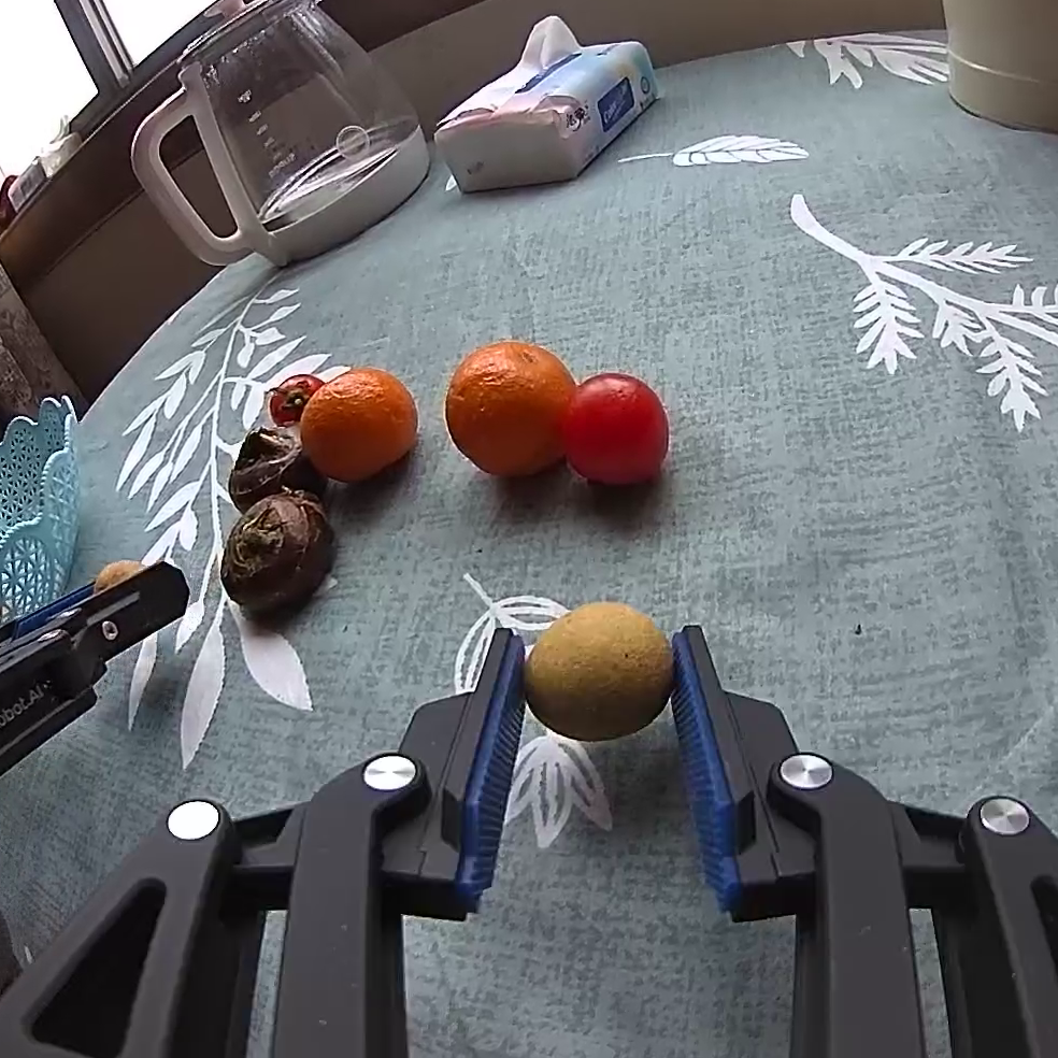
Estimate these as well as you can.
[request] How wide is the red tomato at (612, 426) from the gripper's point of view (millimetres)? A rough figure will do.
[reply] It measures about 27 millimeters.
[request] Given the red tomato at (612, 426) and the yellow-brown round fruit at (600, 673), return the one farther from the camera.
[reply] I'd go with the red tomato.
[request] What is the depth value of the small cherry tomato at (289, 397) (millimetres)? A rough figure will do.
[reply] It's 235 millimeters away.
